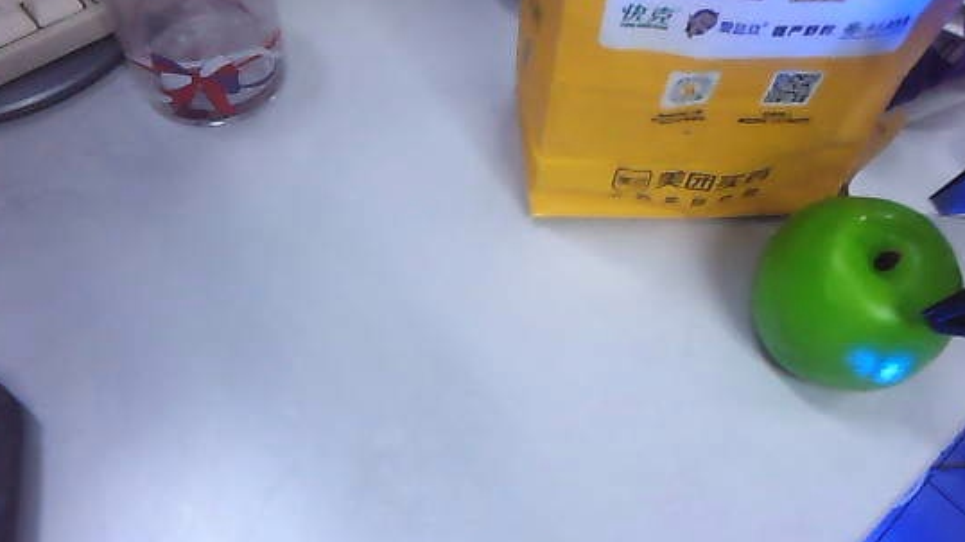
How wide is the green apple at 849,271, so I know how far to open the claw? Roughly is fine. 6 centimetres
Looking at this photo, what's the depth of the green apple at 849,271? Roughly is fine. 31 centimetres
